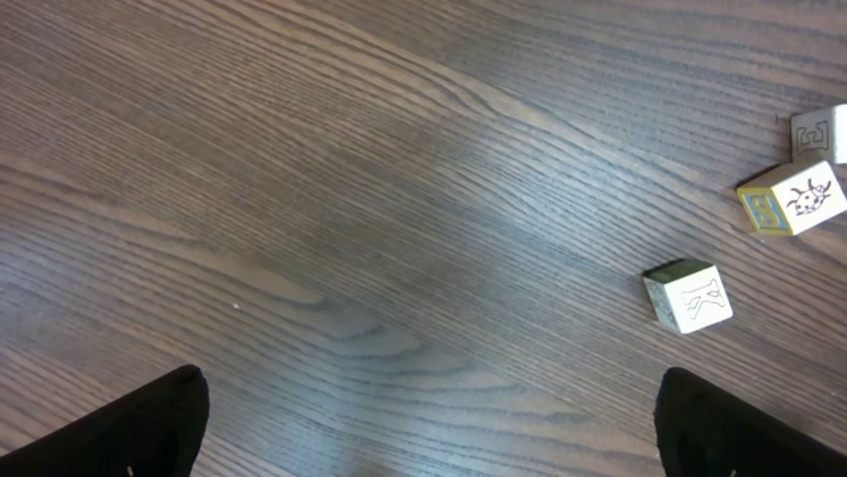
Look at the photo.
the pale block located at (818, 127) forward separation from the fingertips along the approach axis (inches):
6.5
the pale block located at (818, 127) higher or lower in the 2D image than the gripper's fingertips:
higher
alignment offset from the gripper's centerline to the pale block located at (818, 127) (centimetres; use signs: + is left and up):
[-21.4, 2.5]
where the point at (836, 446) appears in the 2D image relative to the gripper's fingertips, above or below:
below
